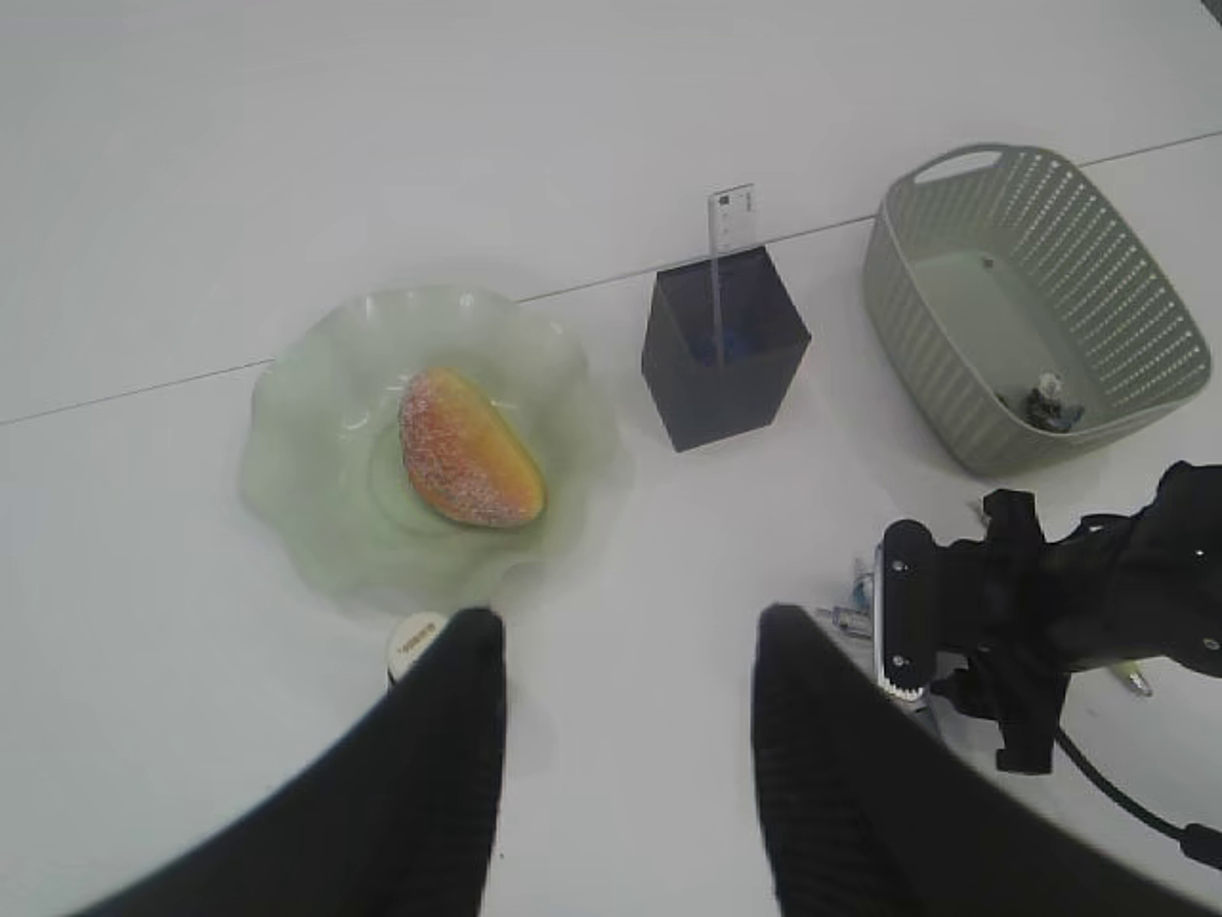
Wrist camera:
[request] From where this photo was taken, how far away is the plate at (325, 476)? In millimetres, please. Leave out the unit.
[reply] 587
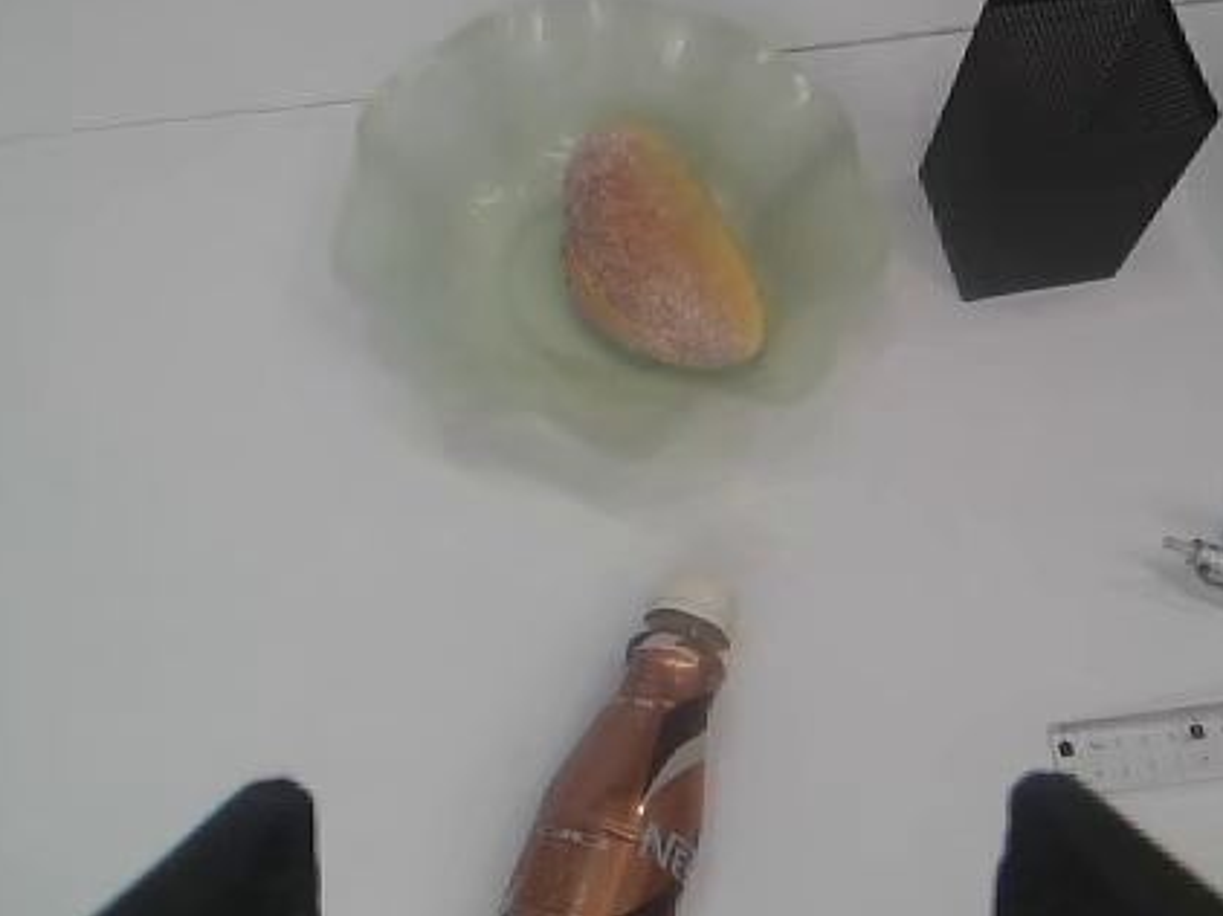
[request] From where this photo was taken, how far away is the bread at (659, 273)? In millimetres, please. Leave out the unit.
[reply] 551
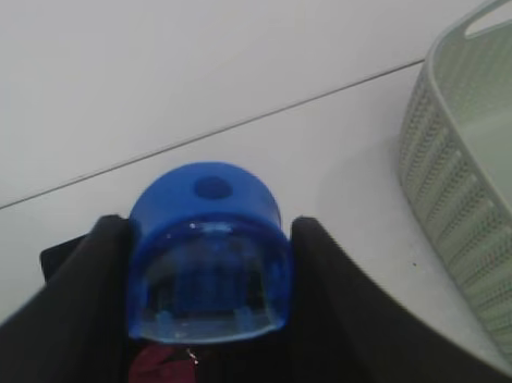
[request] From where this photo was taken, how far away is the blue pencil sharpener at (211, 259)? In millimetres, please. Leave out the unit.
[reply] 104
